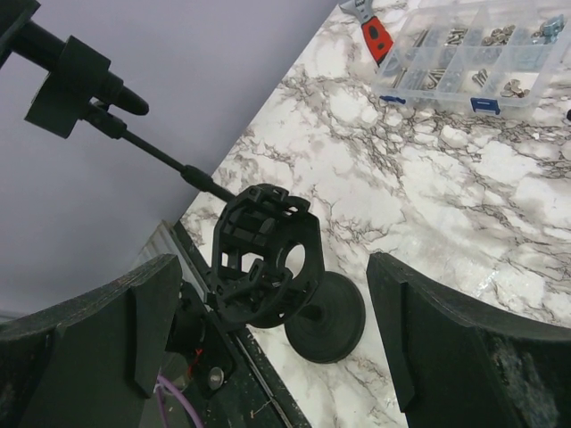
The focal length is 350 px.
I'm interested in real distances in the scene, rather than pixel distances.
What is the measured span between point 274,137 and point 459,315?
1.906 feet

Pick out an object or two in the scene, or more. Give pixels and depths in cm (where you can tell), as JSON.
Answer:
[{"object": "empty cage mount", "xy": [260, 257]}, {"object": "block clamp", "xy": [76, 71], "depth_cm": 33.4}]

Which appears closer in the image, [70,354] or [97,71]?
[70,354]

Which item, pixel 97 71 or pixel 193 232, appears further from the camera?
pixel 193 232

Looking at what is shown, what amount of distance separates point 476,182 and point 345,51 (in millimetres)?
350

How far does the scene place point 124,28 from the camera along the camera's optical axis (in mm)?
550

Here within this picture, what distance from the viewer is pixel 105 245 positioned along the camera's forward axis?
0.710 m

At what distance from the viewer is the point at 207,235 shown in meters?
0.644

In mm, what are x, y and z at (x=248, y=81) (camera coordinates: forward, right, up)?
(700, -79, 269)

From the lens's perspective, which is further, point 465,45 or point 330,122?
point 330,122

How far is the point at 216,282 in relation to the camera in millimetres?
250

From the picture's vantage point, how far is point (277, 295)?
22.2cm

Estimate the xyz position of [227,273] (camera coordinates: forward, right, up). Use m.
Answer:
(0.262, -0.045, -0.043)

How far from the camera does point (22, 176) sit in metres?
0.572

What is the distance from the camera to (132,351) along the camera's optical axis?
103 millimetres

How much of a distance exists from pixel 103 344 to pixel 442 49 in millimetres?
525

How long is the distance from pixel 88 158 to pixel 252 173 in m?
0.291

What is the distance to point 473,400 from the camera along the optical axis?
7.0cm
